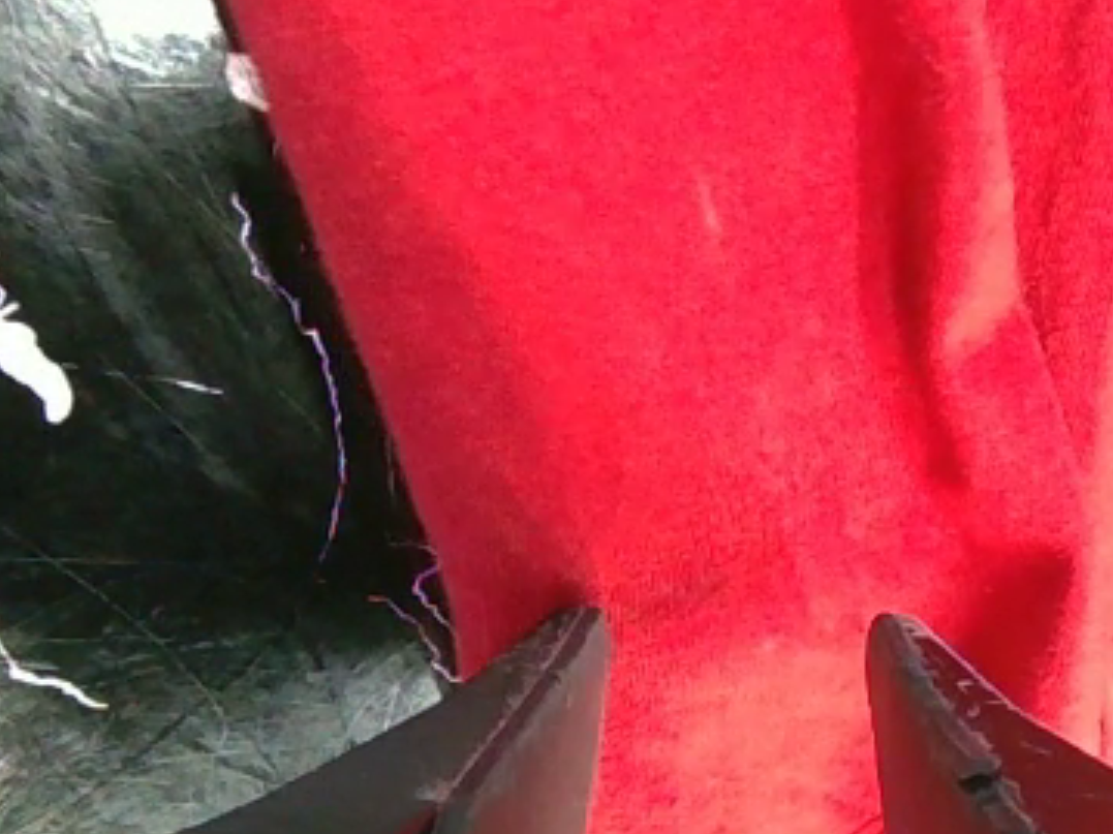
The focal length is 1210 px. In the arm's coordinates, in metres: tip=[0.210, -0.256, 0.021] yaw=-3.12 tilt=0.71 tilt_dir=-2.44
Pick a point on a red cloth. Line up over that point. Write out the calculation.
Red cloth: pixel (1006, 190)
Spot straight below the gripper: (676, 611)
Offset right in the image ~ 0.046 m
Offset up in the image ~ 0.051 m
Image right, in the arm's axes = (cos(yaw), sin(yaw)) = (cos(-3.12), sin(-3.12)) = (-1.000, -0.022)
Image up, in the arm's axes = (-sin(yaw), cos(yaw)) = (0.022, -1.000)
Move = offset right * image right + offset up * image up = 0.046 * (-1.000, -0.022) + 0.051 * (0.022, -1.000) = (-0.045, -0.052) m
Goal = tip + move = (0.210, -0.256) + (-0.045, -0.052) = (0.165, -0.308) m
Length of the move = sqrt((-0.045)**2 + (-0.052)**2) = 0.069 m
Lined up before moving (within 0.02 m)? 0.069 >= 0.02, so no
